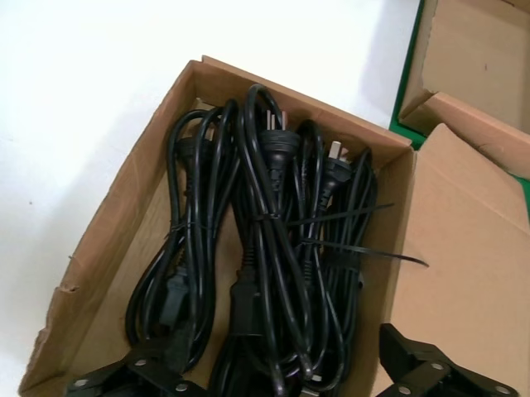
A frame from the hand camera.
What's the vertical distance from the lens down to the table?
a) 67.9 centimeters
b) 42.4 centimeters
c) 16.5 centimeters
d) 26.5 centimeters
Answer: d
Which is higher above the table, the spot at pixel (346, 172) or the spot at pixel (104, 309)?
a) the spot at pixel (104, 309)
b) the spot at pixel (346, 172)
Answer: b
